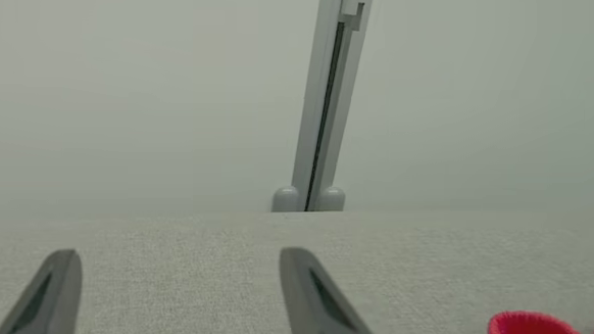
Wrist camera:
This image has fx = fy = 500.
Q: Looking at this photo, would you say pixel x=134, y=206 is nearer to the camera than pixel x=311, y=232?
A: No
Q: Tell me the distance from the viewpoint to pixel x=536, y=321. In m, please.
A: 0.278m
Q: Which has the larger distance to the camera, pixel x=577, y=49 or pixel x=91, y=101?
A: Pixel x=577, y=49
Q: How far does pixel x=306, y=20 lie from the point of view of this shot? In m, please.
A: 0.706m
